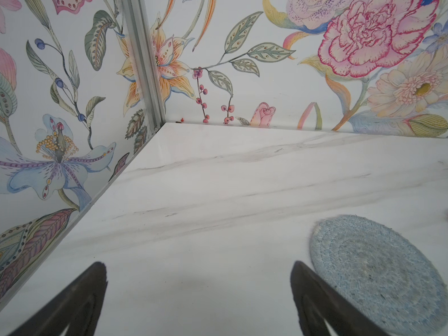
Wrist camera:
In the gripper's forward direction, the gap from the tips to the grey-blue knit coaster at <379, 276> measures 5.4 centimetres.
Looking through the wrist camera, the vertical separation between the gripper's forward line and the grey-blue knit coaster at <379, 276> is 8.2 centimetres down.
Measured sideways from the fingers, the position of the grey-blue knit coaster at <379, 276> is 17.4 centimetres right.
